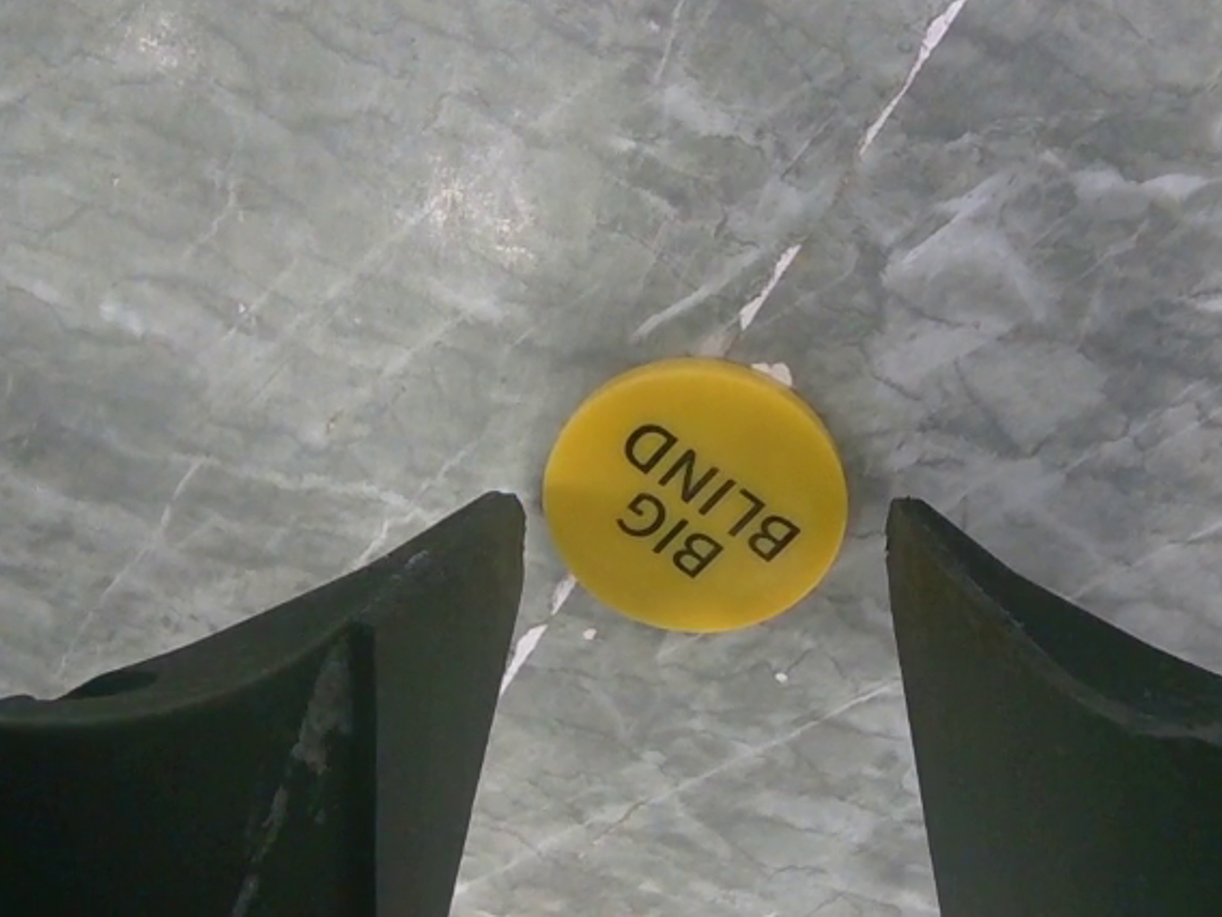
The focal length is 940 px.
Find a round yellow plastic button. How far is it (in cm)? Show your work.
Position in the image: (695, 476)
Edges: (543, 495), (846, 495)
Size in pixels = 846 - 543 = 303 px
Actual size ≈ 5.0 cm
Depth = focal length * actual size / size in pixels = 940 * 5.0 / 303 = 15.5 cm
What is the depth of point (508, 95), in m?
0.133
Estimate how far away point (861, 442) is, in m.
0.154
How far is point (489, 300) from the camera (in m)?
0.146
